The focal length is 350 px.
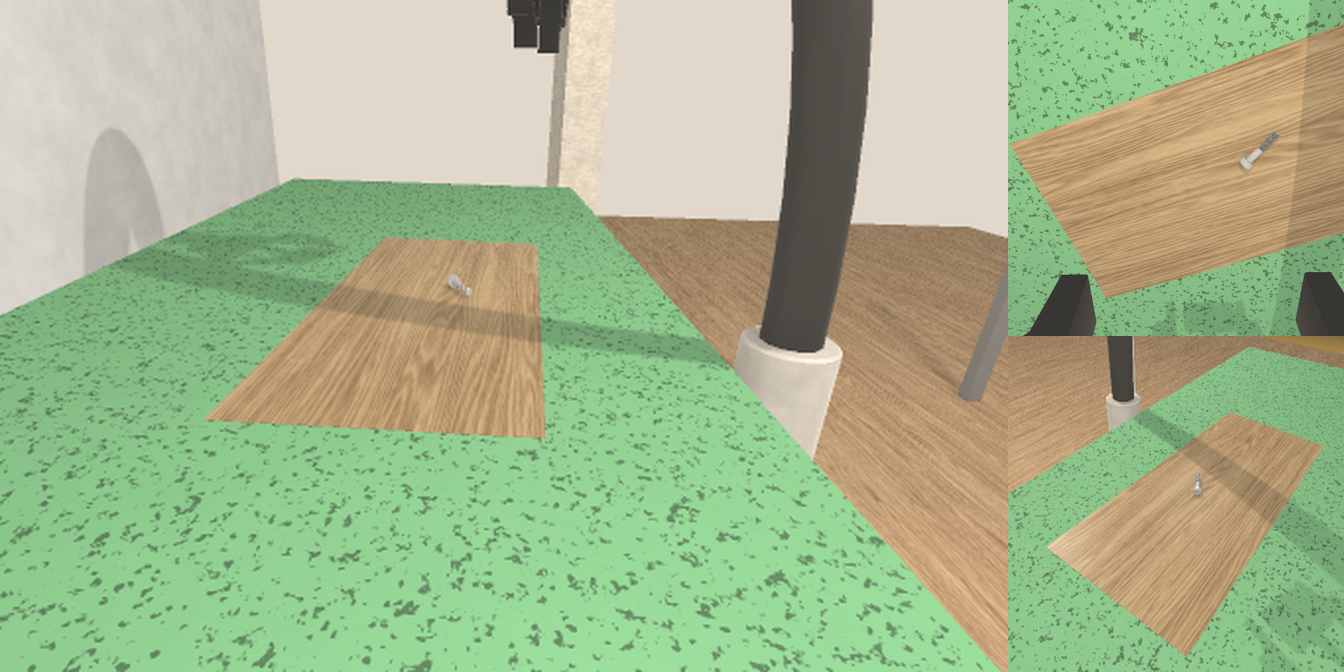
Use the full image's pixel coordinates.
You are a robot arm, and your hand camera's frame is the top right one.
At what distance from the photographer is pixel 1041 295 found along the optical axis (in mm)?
499

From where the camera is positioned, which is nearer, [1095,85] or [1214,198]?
[1095,85]

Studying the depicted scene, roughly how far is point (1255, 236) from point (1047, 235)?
26.7 cm

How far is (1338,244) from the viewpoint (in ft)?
1.467

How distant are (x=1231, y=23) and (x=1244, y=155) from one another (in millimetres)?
141

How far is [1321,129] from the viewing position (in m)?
0.378

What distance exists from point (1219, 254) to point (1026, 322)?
309 mm

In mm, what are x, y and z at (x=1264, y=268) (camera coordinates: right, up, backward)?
(121, -138, -468)

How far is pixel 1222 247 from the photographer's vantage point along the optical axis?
0.453m

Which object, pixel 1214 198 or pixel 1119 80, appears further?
pixel 1214 198

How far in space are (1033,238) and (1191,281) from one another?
21.8 cm

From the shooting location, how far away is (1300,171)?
1.318 ft

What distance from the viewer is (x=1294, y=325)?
20.30 inches

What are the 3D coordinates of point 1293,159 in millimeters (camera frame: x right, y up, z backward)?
(136, 10, -395)

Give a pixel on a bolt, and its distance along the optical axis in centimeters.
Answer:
[1258,151], 38.0 centimeters

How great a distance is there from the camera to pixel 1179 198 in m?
0.422

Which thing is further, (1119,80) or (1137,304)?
(1137,304)

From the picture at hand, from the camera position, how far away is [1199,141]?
1.276 feet
